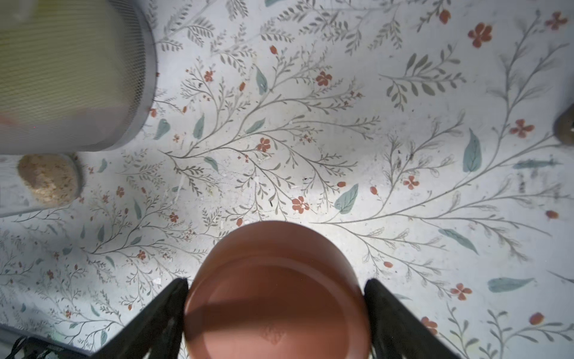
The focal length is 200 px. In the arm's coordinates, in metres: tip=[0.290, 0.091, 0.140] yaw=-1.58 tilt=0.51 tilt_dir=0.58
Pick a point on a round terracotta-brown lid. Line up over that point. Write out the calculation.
Round terracotta-brown lid: at (276, 298)
Spot straight below the gripper: (279, 291)
Error right in the image ≈ 0.004 m
Error up in the image ≈ 0.007 m, ignoring height (the point only appears below the landing spot because of the viewpoint)
Image right, in the arm's axes = (cos(yaw), sin(yaw)) = (cos(-1.58), sin(-1.58)) = (-0.009, -1.000)
Image up, in the arm's axes = (-sin(yaw), cos(yaw)) = (1.000, -0.009)
Move = error right * image right + error up * image up = 0.004 * (-0.009, -1.000) + 0.007 * (1.000, -0.009) = (0.007, -0.004) m
Target = tip + move = (0.290, 0.091) + (0.007, -0.004) = (0.297, 0.087) m
Distance to move = sqrt(0.007^2 + (-0.004)^2) = 0.008 m
Lined up to begin with (within 0.02 m)? 0.008 < 0.02, so yes
